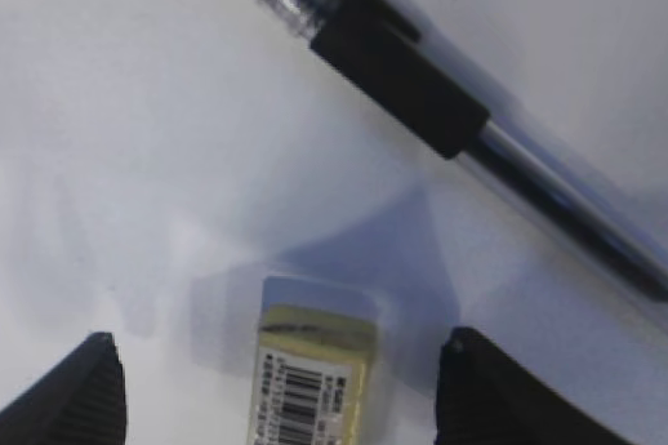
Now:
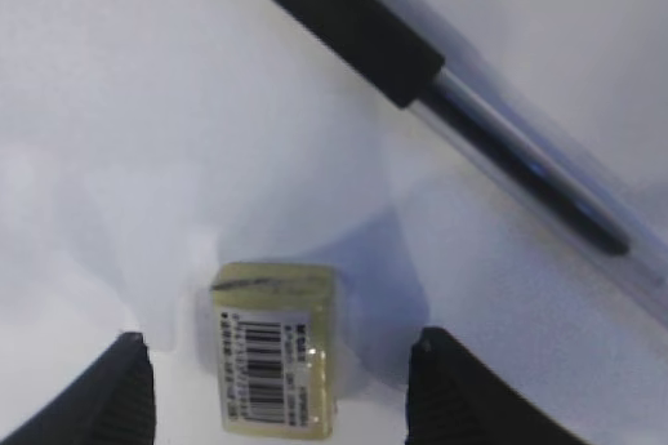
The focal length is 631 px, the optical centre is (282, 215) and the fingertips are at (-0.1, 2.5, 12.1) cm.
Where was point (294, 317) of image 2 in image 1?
[337, 369]
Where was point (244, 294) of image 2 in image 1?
[291, 340]
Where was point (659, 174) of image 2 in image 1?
out of view
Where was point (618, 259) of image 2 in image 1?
[663, 305]
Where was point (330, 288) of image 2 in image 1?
[373, 345]
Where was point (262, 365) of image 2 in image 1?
[296, 409]
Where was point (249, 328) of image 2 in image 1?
[291, 373]
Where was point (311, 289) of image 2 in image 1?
[356, 345]
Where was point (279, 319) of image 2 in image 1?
[321, 369]
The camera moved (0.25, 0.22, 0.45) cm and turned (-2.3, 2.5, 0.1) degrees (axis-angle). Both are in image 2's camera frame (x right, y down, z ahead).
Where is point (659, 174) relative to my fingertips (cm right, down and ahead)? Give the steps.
In image 1: out of view, so can't triangulate
Estimated depth ≈ 10.5 cm
Right of the camera = (x - centre x) * depth / focal length = (659 - 282) * 10.5 / 631 = 6.3 cm
Down from the camera = (y - centre y) * depth / focal length = (174 - 215) * 10.5 / 631 = -0.7 cm
From the fingertips = (right, down, depth) - fingertips = (6.3, -0.7, 10.5) - (-0.1, 2.5, 12.1) = (6.4, -3.2, -1.6) cm
Between the fingers? no
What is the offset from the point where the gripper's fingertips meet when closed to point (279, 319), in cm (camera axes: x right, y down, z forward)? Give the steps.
In image 1: (321, 369)
Lens distortion: too large to triangulate
Estimated depth ≈ 11.7 cm
Right of the camera = (x - centre x) * depth / focal length = (279 - 282) * 11.7 / 631 = -0.1 cm
Down from the camera = (y - centre y) * depth / focal length = (319 - 215) * 11.7 / 631 = 1.9 cm
From the fingertips = (right, down, depth) - fingertips = (-0.1, 1.9, 11.7) - (-0.1, 2.5, 12.1) = (0.0, -0.6, -0.4) cm
Between the fingers? yes
